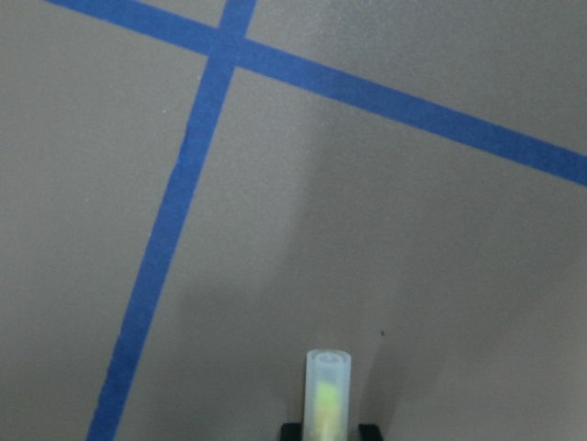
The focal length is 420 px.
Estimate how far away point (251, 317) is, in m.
0.158
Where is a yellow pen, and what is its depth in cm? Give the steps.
Pixel: (328, 390)
Edges: (304, 394), (348, 397)
Apparent size = √((348 − 304)² + (397 − 394)²) = 44 px
Real size ≈ 1.5 cm
Distance = focal length × real size ÷ apparent size = 420 × 1.5 ÷ 44 = 14.3 cm
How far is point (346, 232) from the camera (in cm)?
15.5
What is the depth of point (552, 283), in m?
0.156
